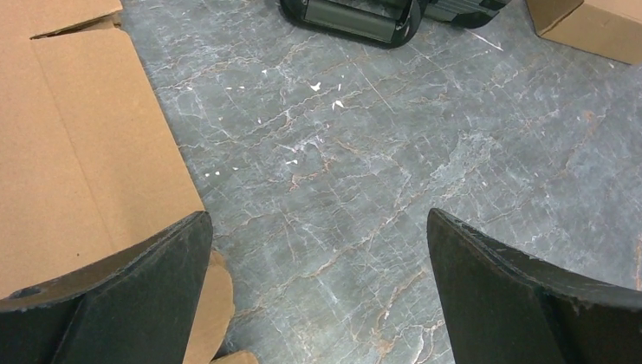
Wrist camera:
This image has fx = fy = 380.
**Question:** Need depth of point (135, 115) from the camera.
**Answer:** The depth is 0.239 metres.

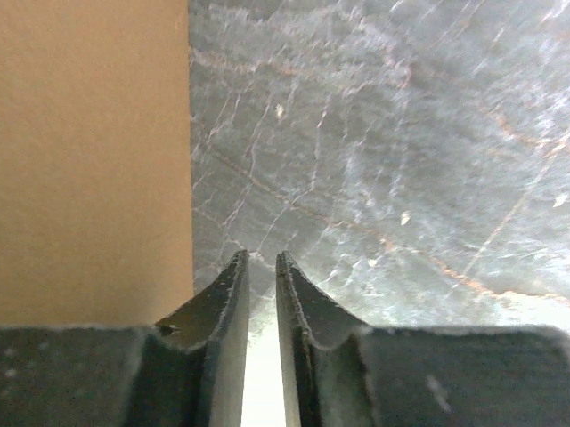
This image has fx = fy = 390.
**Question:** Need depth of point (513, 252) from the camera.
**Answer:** The depth is 0.160 metres.

